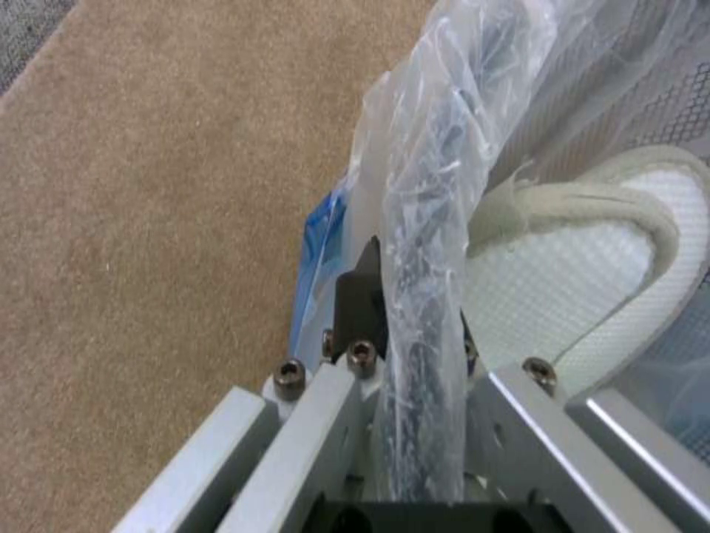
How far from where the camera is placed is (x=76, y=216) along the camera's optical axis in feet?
1.118

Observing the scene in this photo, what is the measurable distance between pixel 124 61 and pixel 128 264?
17.7cm

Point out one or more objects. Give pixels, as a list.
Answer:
- crinkly clear liner bag (428, 244)

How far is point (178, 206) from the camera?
0.373 meters

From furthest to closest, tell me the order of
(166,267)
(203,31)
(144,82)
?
(203,31), (144,82), (166,267)

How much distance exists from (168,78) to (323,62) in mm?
188

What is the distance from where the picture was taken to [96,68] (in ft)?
1.249

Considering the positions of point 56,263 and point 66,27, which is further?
point 66,27

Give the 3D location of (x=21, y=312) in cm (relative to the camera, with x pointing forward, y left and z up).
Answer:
(31.0, 28.8, -2.8)

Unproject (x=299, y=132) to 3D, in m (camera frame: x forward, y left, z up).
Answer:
(0.439, 0.065, 0.125)

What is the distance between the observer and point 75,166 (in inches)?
13.81

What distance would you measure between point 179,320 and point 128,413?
0.240 feet

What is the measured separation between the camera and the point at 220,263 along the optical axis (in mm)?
373

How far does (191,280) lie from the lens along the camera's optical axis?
0.360 m

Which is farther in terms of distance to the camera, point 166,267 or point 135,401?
point 166,267

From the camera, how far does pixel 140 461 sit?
0.313 meters

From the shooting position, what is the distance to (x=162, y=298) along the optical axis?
0.348 metres

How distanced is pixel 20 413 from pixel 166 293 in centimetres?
12.9
